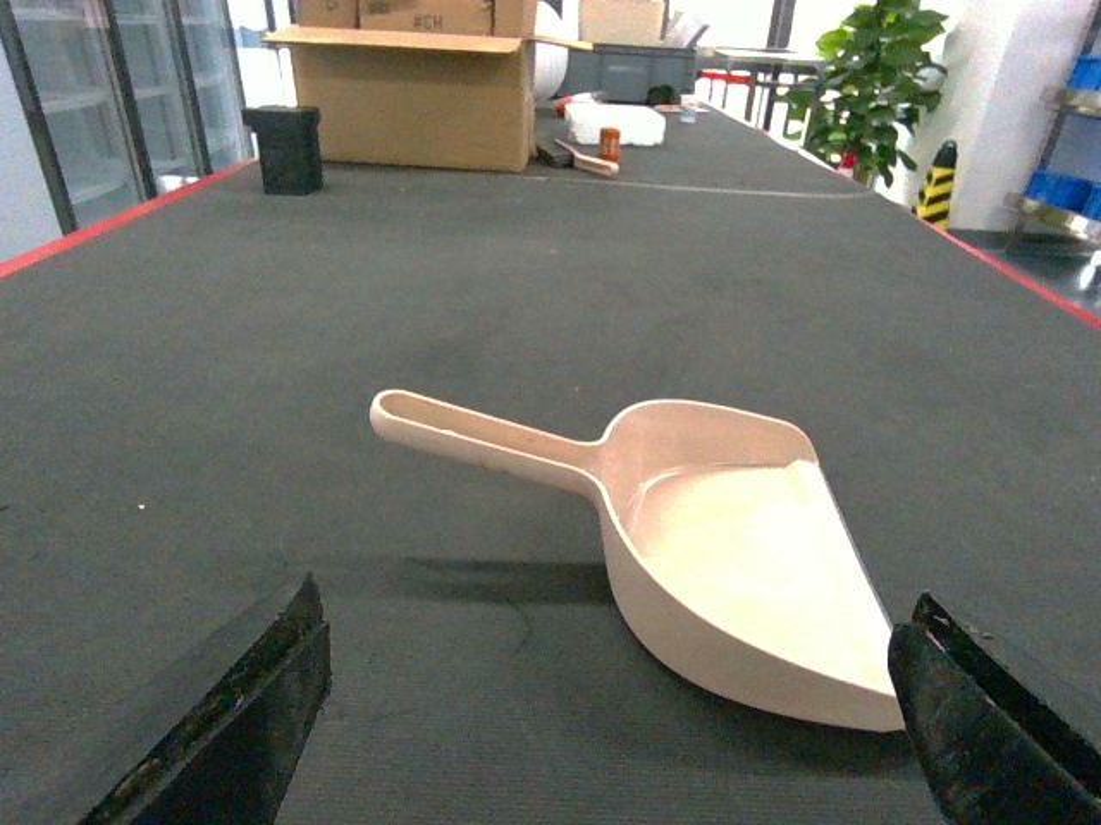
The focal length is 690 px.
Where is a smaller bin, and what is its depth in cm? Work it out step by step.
Location: (284, 129)
Edge pixels: (280, 108), (285, 193)
Apparent size = √((285 − 280)² + (193 − 108)²) = 85 px
Physical size ≈ 14.7 cm
Distance = focal length × physical size ÷ apparent size = 690 × 14.7 ÷ 85 = 119.3 cm
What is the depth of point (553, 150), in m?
1.622
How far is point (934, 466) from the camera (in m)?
0.505
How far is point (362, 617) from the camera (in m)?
0.355
